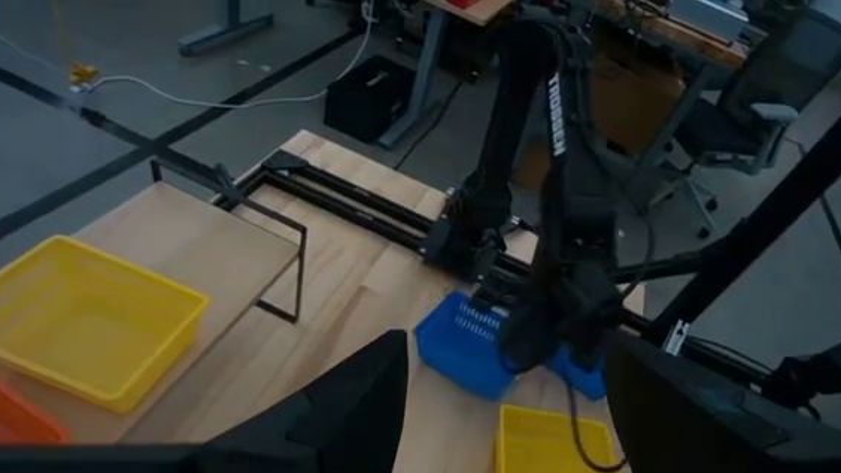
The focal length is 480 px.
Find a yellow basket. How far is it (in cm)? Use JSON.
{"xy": [91, 320], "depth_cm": 44.4}
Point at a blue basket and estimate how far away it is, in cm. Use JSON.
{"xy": [458, 329], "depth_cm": 72.7}
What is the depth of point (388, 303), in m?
0.75
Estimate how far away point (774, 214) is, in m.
0.62
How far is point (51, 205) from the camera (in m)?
1.72
